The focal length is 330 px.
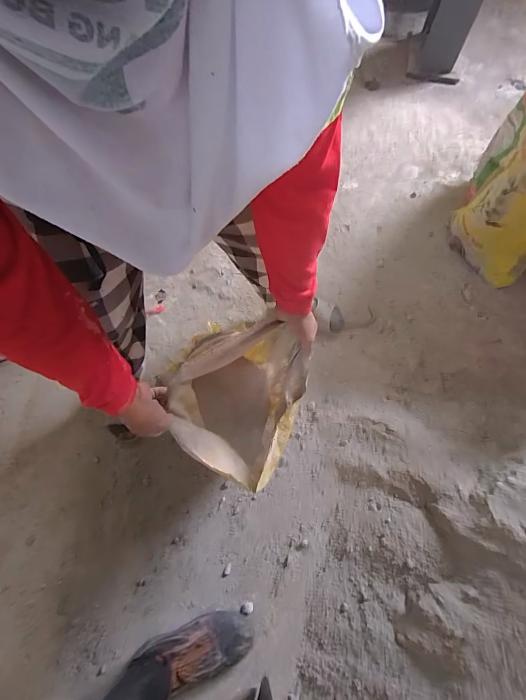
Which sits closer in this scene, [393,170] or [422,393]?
[422,393]

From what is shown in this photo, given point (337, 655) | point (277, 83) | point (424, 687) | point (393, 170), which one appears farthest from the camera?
point (393, 170)

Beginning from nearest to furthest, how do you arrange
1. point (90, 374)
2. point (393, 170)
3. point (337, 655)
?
point (90, 374) → point (337, 655) → point (393, 170)

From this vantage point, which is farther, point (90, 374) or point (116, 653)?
point (116, 653)

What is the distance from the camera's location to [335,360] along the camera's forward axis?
3.585 ft

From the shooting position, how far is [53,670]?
0.790 m

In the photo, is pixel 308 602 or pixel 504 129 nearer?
pixel 308 602

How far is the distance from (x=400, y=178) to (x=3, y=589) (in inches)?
76.02

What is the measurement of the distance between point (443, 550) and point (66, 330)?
0.918 meters

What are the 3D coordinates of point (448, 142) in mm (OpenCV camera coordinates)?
(847, -953, 1497)

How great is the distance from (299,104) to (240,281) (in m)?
1.025

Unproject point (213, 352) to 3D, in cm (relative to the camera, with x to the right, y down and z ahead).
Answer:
(-8.6, 0.5, 56.8)

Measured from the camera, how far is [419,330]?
3.656 ft

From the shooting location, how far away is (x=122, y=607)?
83.8 centimetres

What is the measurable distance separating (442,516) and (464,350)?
1.785 ft

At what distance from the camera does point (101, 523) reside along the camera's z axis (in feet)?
3.055

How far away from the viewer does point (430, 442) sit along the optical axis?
93.5cm

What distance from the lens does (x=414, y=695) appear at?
2.233 feet

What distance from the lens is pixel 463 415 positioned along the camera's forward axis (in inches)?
38.28

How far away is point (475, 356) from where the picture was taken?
3.528 ft

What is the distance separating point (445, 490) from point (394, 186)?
3.875 ft

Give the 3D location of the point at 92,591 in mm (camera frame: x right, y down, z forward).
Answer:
(-443, 630, 851)

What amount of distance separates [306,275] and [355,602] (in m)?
0.826
